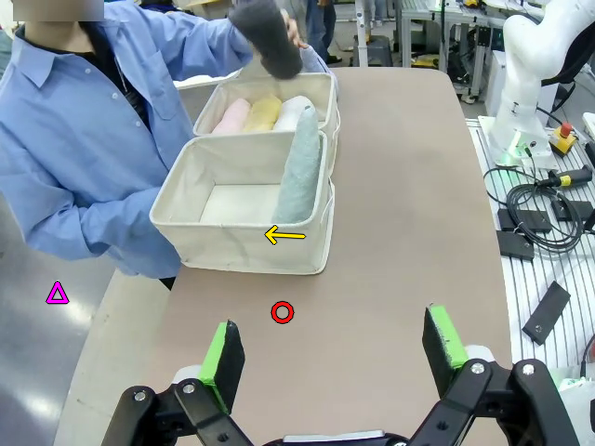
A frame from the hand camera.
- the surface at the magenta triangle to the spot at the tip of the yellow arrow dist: 195 cm
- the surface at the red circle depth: 54 cm
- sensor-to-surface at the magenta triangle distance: 171 cm
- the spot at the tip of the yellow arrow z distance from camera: 49 cm
